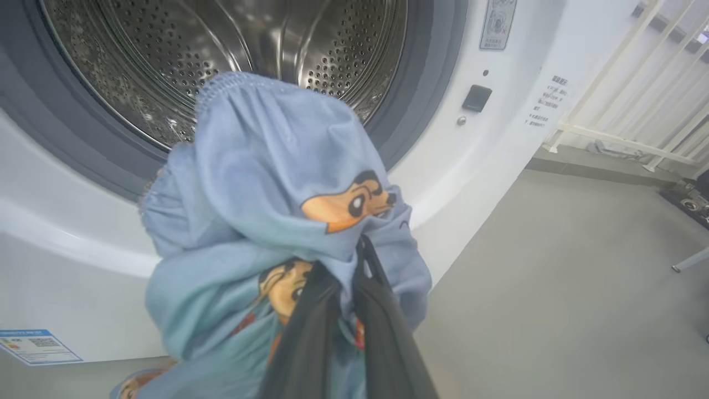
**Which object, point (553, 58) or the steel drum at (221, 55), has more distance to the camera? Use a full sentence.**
Of point (553, 58) and the steel drum at (221, 55), the one sitting further away is the steel drum at (221, 55).

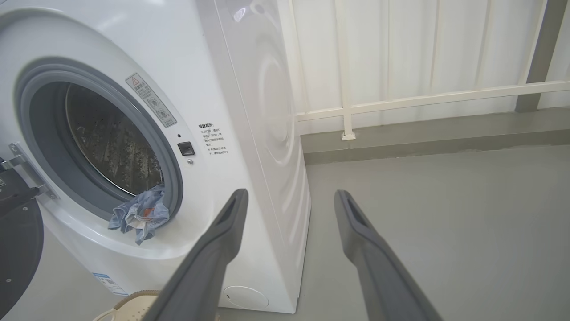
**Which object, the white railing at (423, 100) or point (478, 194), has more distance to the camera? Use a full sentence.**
Of the white railing at (423, 100) and point (478, 194), the one sitting further away is the white railing at (423, 100).

